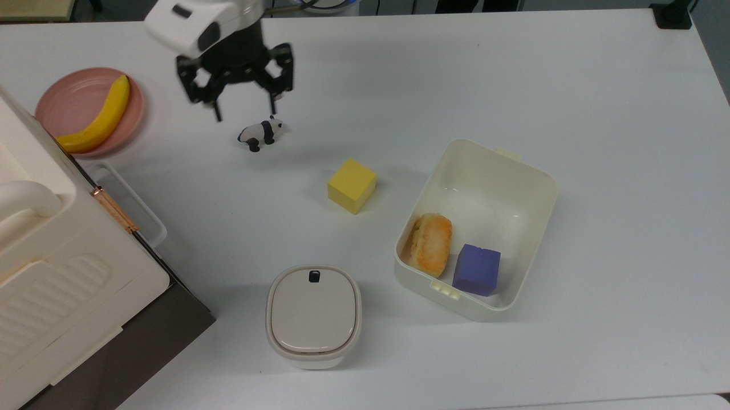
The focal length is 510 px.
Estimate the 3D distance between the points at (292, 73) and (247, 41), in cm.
9.4
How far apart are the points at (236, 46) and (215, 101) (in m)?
0.124
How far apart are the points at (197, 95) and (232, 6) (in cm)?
17.2
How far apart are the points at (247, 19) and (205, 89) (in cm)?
15.6
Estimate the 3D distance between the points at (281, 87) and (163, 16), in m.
0.196
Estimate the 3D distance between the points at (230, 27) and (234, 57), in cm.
5.3
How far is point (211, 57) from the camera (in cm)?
57.4
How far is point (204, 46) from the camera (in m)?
0.506
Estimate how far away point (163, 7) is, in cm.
49.9
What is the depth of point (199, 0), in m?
0.496
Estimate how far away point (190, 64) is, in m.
0.605
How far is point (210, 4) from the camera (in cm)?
49.4
